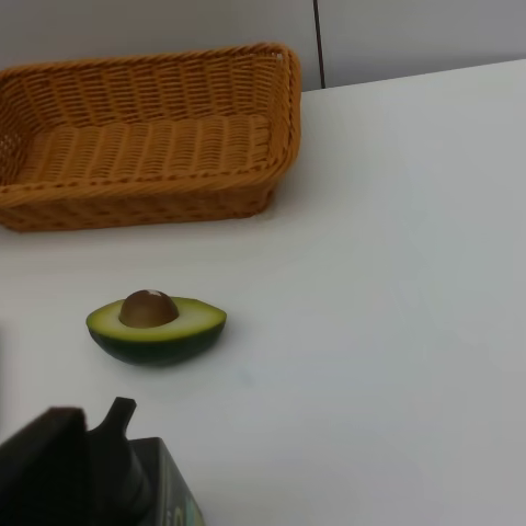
Q: The dark grey pump bottle located at (145, 482) is on the left or the right of the end effector?
A: left
Q: from the fingertips, is the halved avocado located at (159, 331) under 200 millimeters away
A: no
Q: As the gripper's camera sees it, which way, up or down, to aim at the dark grey pump bottle located at (145, 482)?
A: down
Q: What is the remaining forward travel for the fingers to reach the dark grey pump bottle located at (145, 482) in millimeters?
A: 130 millimeters
